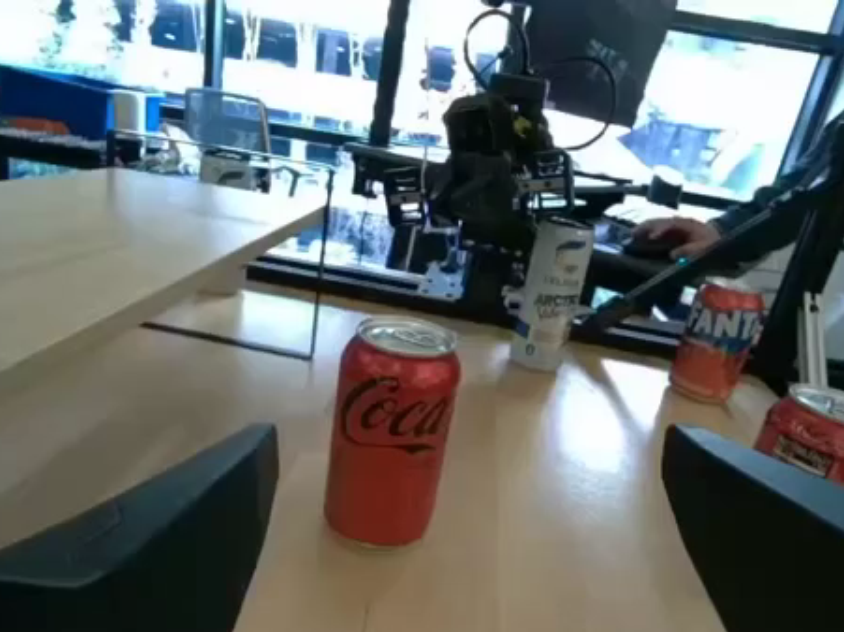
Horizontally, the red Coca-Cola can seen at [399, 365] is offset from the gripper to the left.
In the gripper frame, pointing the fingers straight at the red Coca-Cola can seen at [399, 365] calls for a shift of 1 inch left and 2 inches down.
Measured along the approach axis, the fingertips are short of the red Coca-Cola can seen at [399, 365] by 7 inches.
